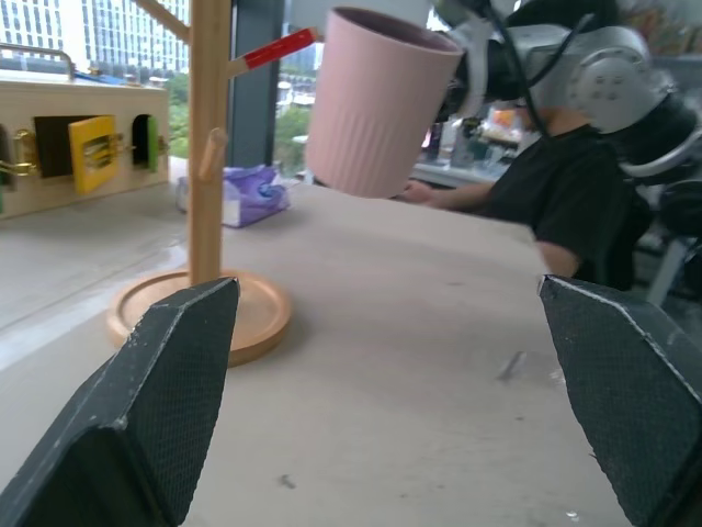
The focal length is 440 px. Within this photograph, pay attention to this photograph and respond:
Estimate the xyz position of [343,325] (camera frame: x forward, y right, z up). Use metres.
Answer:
(0.343, -0.006, -0.048)

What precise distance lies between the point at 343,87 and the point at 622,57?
0.673 feet

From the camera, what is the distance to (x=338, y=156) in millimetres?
285

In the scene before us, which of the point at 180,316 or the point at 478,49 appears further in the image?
the point at 478,49

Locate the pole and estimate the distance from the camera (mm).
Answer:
(208, 143), 261 mm

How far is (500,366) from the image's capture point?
0.319 m

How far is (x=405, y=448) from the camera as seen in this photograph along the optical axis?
23.2 centimetres

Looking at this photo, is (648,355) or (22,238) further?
(22,238)

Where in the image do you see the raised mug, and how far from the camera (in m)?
[377, 100], 0.258 m

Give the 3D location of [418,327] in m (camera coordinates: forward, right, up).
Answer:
(0.356, 0.054, -0.052)

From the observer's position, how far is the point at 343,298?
1.271 feet

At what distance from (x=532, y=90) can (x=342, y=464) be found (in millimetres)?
280

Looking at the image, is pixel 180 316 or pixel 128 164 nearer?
pixel 180 316

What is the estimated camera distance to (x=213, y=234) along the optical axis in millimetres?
308

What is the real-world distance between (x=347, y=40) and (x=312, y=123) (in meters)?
0.063

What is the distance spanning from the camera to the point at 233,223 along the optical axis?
1.727 feet

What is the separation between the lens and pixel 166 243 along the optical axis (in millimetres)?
455

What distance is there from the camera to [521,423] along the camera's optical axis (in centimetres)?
26.3
